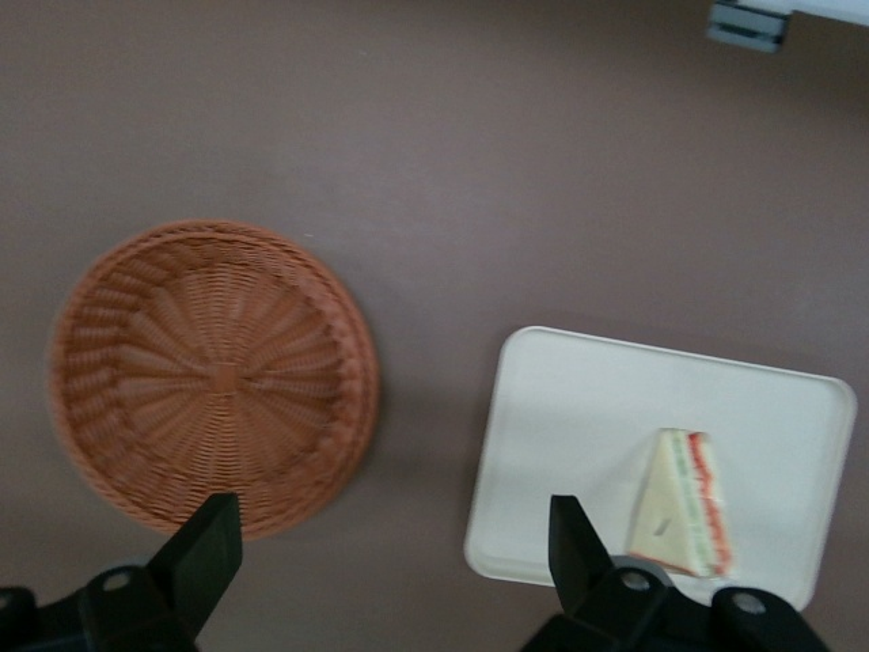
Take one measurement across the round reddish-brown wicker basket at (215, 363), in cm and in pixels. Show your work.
Real size ≈ 29.0 cm
Opposite edges: (51, 365), (378, 391)
Size in the image = √((378 − 51)² + (391 − 365)²) = 328 px
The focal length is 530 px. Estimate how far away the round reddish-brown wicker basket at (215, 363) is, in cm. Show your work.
Distance from the camera = focal length × real size ÷ size in the image = 530 × 29.0 ÷ 328 = 46.9 cm
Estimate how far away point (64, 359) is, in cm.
46.7
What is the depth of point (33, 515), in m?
0.526
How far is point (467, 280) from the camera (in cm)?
52.7
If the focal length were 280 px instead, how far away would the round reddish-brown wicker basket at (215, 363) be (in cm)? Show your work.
Distance from the camera = focal length × real size ÷ size in the image = 280 × 29.0 ÷ 328 = 24.8 cm
